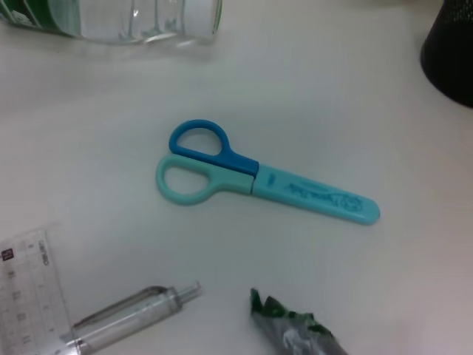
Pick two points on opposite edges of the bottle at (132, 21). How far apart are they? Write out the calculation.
Real size ≈ 13.8 cm
Endpoints: (9, 21), (219, 21)
Apparent size = 219 − 9 = 210 px
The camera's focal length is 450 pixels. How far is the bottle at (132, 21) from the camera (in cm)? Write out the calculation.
Depth = focal length × real size ÷ apparent size = 450 × 13.8 ÷ 210 = 29.6 cm
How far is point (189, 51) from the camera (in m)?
0.306
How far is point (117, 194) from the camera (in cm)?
24.5
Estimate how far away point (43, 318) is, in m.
0.199
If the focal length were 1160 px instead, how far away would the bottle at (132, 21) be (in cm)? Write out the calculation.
Depth = focal length × real size ÷ apparent size = 1160 × 13.8 ÷ 210 = 76.2 cm
